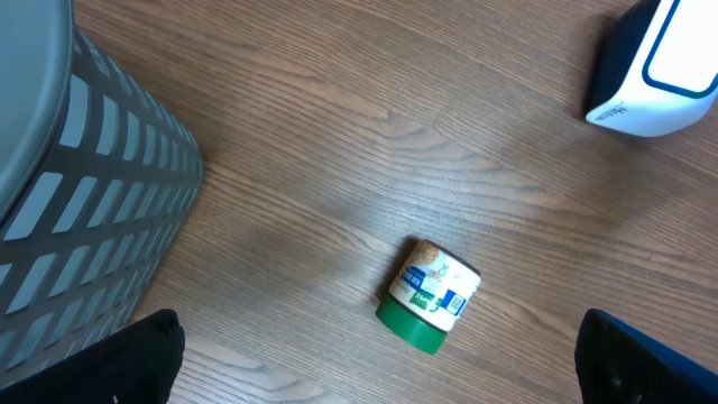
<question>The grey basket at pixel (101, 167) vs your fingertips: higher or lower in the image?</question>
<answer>The grey basket at pixel (101, 167) is higher in the image.</answer>
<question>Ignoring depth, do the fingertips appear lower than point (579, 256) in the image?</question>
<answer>Yes.</answer>
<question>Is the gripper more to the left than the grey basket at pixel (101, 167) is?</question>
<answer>no</answer>
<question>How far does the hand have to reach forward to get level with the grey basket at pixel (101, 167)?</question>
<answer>About 7.3cm along the axis.</answer>
